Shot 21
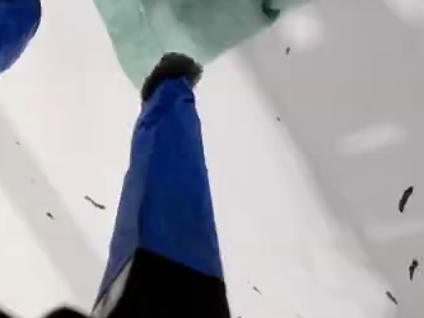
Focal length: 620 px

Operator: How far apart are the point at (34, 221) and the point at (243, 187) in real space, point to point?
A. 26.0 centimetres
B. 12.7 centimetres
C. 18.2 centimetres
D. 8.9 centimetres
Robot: B
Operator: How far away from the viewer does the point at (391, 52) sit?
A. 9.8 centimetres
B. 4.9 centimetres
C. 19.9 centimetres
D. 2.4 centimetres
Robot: C
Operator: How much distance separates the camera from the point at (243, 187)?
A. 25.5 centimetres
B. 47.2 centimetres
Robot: A
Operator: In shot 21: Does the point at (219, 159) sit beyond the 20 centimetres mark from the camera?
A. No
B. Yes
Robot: B
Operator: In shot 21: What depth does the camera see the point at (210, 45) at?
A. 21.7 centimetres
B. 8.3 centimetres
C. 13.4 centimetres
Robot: A
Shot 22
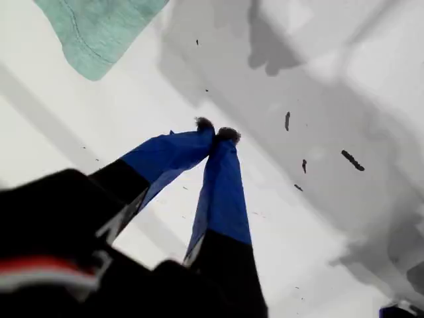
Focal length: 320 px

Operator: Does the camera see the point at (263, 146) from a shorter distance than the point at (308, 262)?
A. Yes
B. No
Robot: A
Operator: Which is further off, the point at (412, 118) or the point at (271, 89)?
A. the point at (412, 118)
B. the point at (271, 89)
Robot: B
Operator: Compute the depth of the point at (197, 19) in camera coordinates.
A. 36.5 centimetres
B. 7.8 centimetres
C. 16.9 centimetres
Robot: C
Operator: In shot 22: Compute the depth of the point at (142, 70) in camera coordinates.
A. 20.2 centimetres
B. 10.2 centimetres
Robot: A
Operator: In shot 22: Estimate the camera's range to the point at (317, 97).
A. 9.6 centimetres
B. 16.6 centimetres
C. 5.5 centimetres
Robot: B
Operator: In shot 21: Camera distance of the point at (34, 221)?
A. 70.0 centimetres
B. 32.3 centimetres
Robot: B
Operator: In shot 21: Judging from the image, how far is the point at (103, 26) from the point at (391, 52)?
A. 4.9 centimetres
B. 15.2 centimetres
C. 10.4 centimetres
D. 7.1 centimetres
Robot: C
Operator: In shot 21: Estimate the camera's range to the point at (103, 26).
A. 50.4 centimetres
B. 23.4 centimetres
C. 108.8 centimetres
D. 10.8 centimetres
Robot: B
